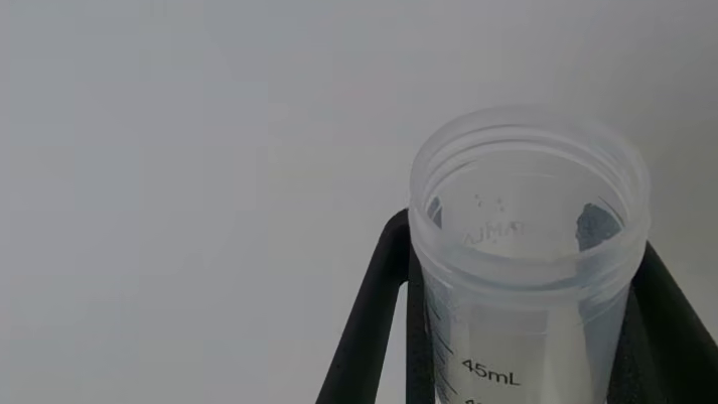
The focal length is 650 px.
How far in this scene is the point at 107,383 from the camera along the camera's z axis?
0.865 feet

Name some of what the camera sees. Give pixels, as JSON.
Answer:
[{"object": "clear graduated test tube", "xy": [527, 291]}]

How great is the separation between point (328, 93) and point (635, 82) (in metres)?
0.13

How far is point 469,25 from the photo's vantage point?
26.2cm

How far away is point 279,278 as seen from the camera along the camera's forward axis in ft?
0.86

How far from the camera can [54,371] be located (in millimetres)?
262

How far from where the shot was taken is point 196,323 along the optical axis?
26.1cm

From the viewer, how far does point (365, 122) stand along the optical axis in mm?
262

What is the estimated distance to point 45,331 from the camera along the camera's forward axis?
260 millimetres

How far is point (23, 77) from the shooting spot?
24.9 cm

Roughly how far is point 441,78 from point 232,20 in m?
0.08

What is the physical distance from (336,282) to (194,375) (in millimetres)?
66

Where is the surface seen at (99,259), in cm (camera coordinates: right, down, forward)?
(-9.6, 2.2, 25.9)

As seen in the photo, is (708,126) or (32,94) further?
(708,126)

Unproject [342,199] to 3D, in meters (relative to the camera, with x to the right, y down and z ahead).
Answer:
(-0.005, 0.000, 0.264)
